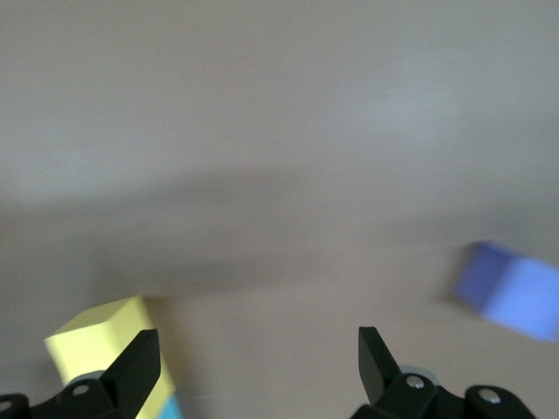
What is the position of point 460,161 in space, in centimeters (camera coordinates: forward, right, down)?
(32.1, 17.1, -4.7)

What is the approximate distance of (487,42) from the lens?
301 millimetres

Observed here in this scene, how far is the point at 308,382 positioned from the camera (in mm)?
371

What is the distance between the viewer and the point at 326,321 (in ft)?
1.173

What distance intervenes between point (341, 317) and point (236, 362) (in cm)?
12.8

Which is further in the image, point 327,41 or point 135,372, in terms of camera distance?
point 327,41

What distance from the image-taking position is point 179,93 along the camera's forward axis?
1.070ft

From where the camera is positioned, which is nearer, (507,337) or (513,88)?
(513,88)

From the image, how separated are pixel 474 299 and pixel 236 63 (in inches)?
12.49

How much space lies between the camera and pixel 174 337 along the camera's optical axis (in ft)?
1.221

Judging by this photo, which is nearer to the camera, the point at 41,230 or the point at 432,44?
the point at 432,44

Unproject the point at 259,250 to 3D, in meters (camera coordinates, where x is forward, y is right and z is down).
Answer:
(0.349, -0.022, 0.040)

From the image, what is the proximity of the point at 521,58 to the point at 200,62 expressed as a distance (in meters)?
0.294

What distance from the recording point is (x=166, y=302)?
1.199 ft

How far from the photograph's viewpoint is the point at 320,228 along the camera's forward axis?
0.341 meters

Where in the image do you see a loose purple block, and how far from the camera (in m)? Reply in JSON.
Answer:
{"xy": [511, 287], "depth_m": 0.279}

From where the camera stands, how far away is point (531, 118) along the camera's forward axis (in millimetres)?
310

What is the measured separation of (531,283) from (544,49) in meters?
0.208

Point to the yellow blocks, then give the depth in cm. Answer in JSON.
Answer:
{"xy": [105, 348], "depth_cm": 30.8}
